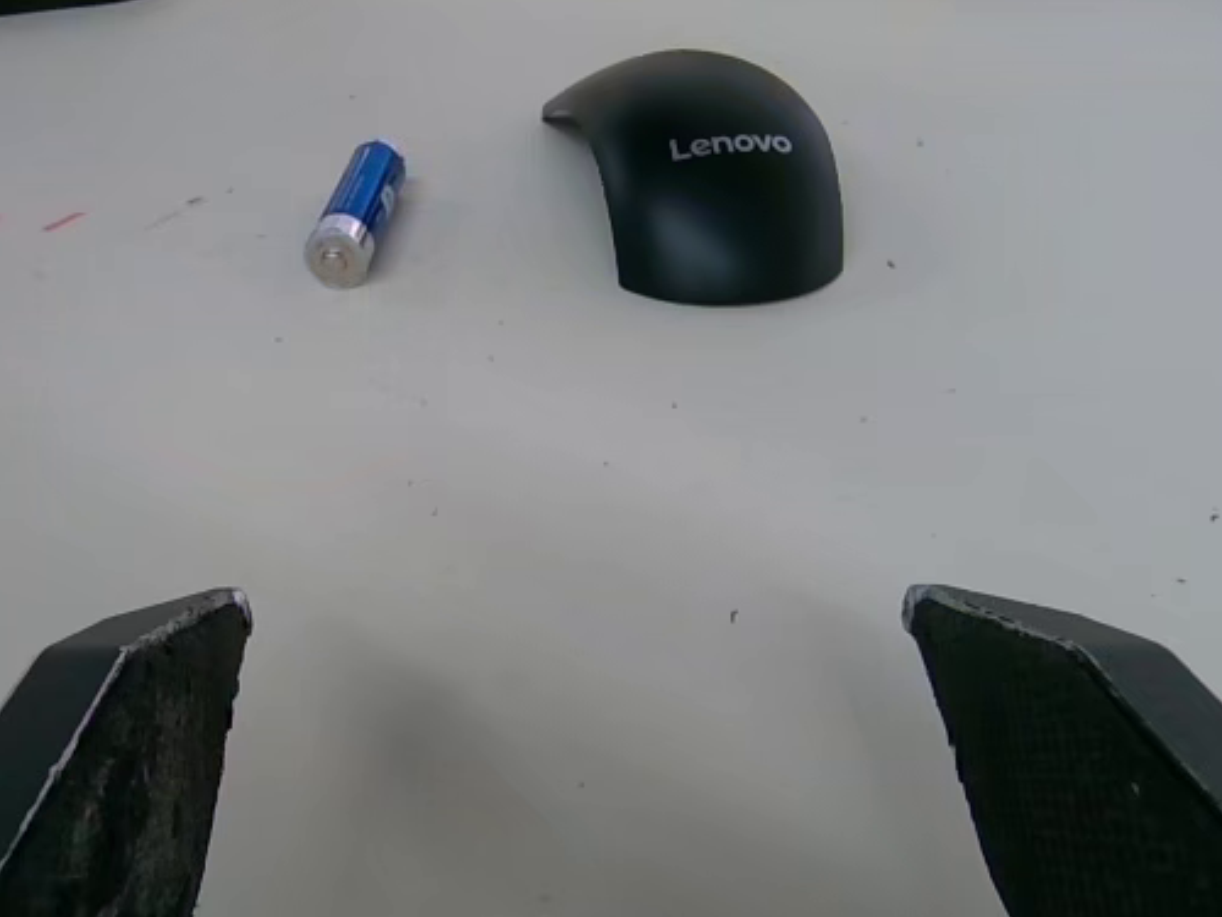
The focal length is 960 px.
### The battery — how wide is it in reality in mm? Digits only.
13

